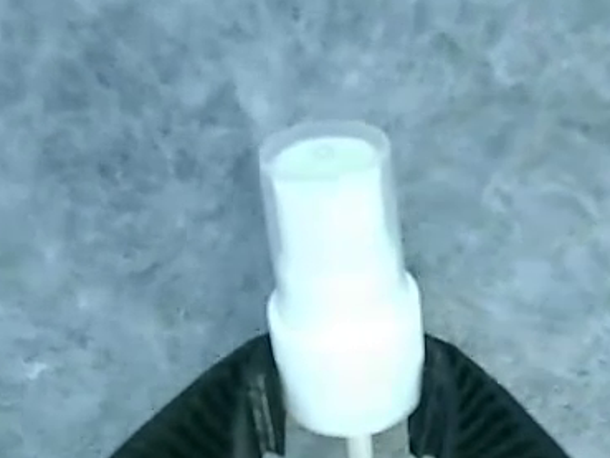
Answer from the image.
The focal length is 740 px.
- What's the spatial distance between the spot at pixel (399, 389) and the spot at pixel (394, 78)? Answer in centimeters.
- roughly 4.6 centimeters
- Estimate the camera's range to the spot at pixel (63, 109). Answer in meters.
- roughly 0.103 meters
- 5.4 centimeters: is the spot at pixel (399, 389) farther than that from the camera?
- yes
